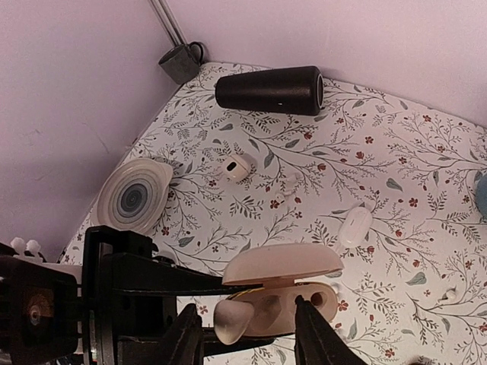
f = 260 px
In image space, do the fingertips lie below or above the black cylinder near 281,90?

Below.

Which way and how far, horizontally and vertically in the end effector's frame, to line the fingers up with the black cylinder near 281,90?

7.0 centimetres to the right; 4.4 centimetres up.

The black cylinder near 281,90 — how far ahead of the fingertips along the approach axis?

41.7 centimetres.

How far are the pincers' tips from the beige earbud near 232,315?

0.7 centimetres.

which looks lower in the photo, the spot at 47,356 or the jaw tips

The spot at 47,356.

